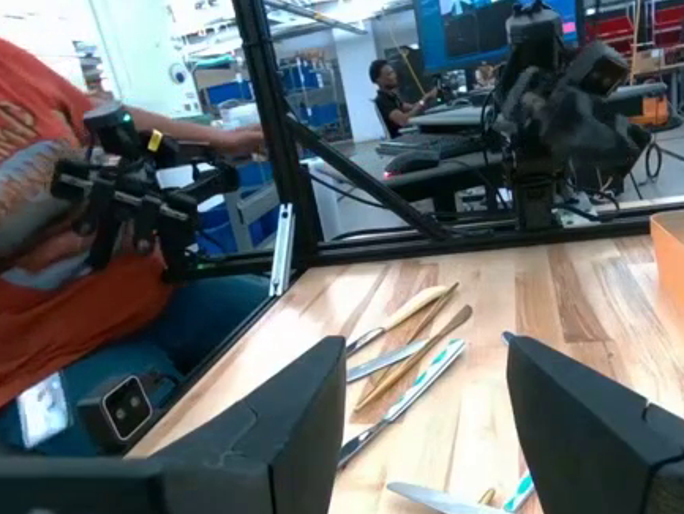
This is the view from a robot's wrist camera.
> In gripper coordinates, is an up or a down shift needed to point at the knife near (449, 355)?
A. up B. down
B
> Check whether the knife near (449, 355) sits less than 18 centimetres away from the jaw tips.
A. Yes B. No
B
